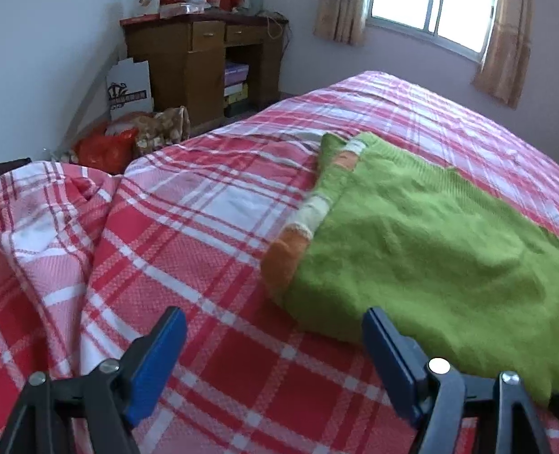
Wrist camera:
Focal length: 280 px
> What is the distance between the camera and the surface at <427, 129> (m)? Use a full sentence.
In camera coordinates, the surface at <427, 129> has a depth of 0.468 m.
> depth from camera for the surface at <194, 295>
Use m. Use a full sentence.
The distance from the camera to the surface at <194, 295> comes out to 0.149 m.
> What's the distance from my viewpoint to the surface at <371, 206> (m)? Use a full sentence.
Along the camera's viewing axis, the surface at <371, 206> is 0.193 m out.
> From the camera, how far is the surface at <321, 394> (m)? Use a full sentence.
The z-distance from the camera to the surface at <321, 394> is 0.118 m.
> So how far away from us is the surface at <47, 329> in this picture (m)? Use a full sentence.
Along the camera's viewing axis, the surface at <47, 329> is 0.103 m out.
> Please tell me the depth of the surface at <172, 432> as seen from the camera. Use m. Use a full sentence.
The camera is separated from the surface at <172, 432> by 0.097 m.
